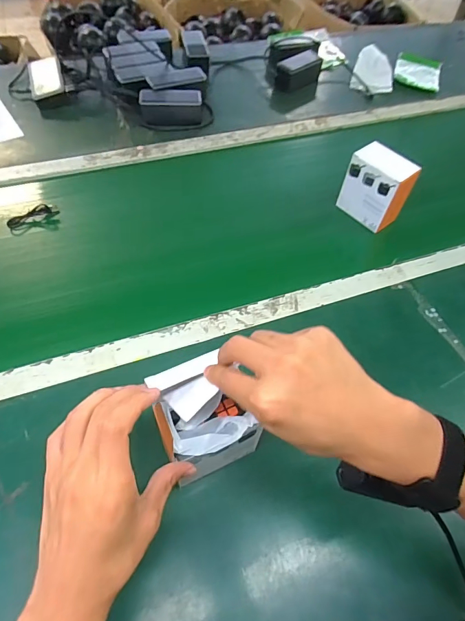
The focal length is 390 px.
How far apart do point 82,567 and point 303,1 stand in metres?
2.31

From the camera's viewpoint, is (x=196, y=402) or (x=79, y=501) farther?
(x=196, y=402)

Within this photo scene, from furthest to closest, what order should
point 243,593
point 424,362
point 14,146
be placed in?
1. point 14,146
2. point 424,362
3. point 243,593

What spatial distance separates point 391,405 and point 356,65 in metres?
1.09

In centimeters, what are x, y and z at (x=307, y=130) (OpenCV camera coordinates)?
(17.3, -41.2, 89.9)

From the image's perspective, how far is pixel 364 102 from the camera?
1.01m

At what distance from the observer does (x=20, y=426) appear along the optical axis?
1.542ft

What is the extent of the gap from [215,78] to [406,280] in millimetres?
752

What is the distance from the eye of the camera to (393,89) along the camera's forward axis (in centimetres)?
100.6

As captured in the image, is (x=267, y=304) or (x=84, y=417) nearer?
(x=84, y=417)

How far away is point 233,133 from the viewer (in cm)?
85.0

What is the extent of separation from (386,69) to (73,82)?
78.8 cm

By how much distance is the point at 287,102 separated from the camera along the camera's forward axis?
3.134 ft

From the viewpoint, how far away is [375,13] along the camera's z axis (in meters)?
2.11

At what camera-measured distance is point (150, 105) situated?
82.0 cm

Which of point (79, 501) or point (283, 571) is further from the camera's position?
point (283, 571)

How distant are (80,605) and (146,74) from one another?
3.140 feet

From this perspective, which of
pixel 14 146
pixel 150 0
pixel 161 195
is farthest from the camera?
pixel 150 0

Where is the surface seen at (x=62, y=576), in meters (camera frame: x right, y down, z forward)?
(-0.118, 0.184, 0.271)

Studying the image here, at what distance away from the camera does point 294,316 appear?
59.0cm

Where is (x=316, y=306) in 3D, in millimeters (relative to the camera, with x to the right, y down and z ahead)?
(130, -7, 605)

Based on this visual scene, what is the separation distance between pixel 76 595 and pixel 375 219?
26.38 inches

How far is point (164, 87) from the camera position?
824 millimetres
